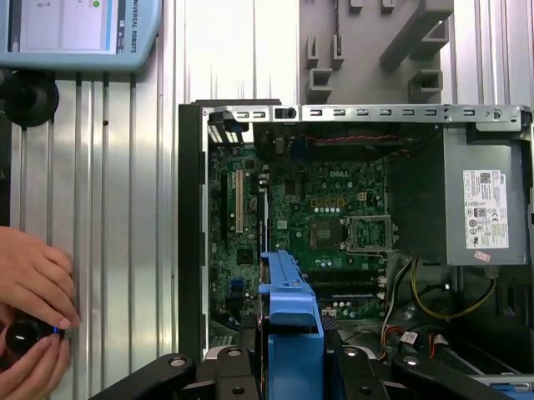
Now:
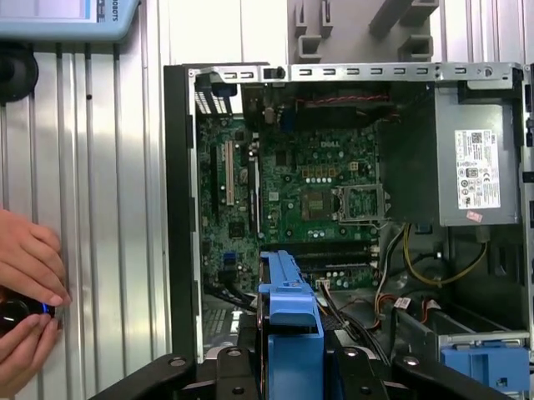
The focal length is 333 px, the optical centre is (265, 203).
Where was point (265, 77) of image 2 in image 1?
[277, 116]
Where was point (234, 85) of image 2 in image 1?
[246, 123]
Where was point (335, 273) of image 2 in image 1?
[341, 303]
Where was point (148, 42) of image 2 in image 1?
[164, 72]
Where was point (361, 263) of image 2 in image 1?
[368, 294]
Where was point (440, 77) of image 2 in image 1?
[449, 119]
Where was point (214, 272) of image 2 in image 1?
[221, 298]
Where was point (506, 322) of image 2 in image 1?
[516, 363]
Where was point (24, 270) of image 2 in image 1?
[37, 292]
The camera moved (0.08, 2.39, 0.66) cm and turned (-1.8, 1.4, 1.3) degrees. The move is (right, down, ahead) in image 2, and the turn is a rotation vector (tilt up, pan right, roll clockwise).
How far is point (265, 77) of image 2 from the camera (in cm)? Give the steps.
Match in image 1: (277, 116)
Lens distortion: small
With the camera's turn undone = (277, 116) rotated by (1.8, -1.4, -1.3) degrees = (267, 105)
Shift in y = 105 − 77 = 28 px
Pixels from centre = 105 − 203 = -98 px
Depth = (focal length × move down − pixels from centre × move ahead) / shift = (333 × 2.39 − (-98) × 0.66) / 28 = (795.87 − (-64.68)) / 28 = 860.55 / 28 = 30.7 cm
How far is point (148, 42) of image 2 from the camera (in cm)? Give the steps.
Match in image 1: (164, 72)
Lens distortion: small
With the camera's turn undone = (164, 72) rotated by (1.8, -1.4, -1.3) degrees = (151, 61)
Shift in y = 61 − 42 = 19 px
Pixels from centre = 61 − 203 = -142 px
Depth = (focal length × move down − pixels from centre × move ahead) / shift = (333 × 2.39 − (-142) × 0.66) / 19 = (795.87 − (-93.72)) / 19 = 889.59 / 19 = 46.8 cm
